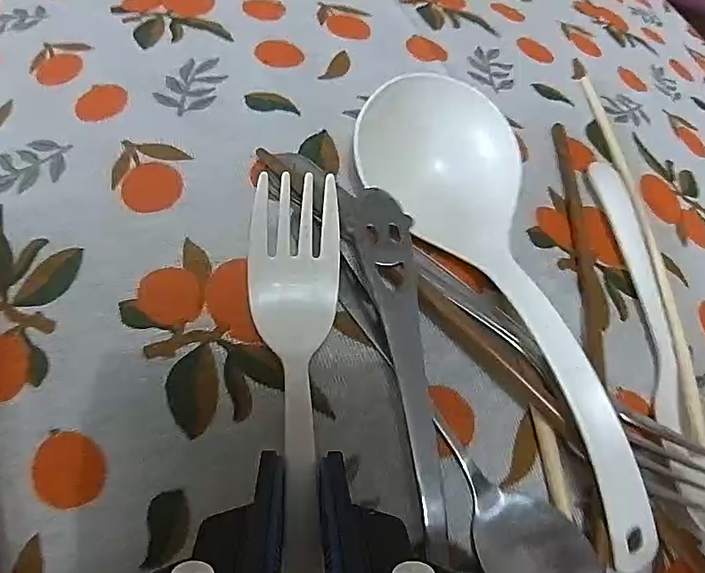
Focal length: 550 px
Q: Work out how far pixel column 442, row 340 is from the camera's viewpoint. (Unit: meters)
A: Close to 0.161 metres.
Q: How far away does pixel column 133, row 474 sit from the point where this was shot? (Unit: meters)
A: Roughly 0.123 metres from the viewpoint.
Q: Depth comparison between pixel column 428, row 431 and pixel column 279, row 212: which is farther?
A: Pixel column 279, row 212 sits farther back.
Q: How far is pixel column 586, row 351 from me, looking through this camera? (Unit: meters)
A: 0.168 metres or so.
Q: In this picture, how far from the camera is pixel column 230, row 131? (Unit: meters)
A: It's roughly 0.187 metres from the lens.
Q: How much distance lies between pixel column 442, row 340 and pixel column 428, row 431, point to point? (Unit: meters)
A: Just about 0.030 metres.
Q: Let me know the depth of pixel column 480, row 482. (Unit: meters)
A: The depth is 0.141 metres.
